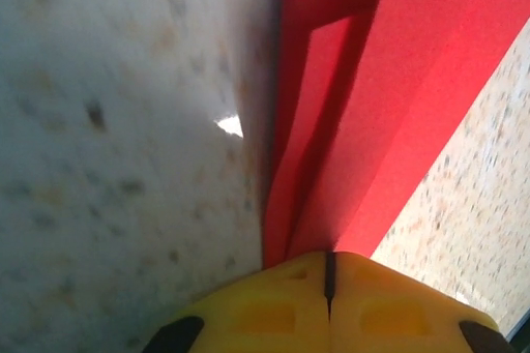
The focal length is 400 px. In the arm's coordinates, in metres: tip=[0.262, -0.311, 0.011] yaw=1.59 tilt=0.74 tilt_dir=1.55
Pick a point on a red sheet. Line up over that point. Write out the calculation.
Red sheet: at (406, 38)
Spot straight below the gripper: (323, 267)
Error right in the image ~ 0.014 m
Error up in the image ~ 0.054 m
Image right, in the arm's axes = (cos(yaw), sin(yaw)) = (cos(1.59), sin(1.59)) = (-0.019, 1.000)
Image up, in the arm's axes = (-sin(yaw), cos(yaw)) = (-1.000, -0.019)
Move = error right * image right + error up * image up = 0.014 * (-0.019, 1.000) + 0.054 * (-1.000, -0.019) = (-0.054, 0.013) m
New position = tip + move = (0.262, -0.311) + (-0.054, 0.013) = (0.208, -0.298) m
Length of the move = sqrt((-0.054)**2 + 0.013**2) = 0.056 m
Lined up to begin with (within 0.02 m)? 0.056 >= 0.02, so no
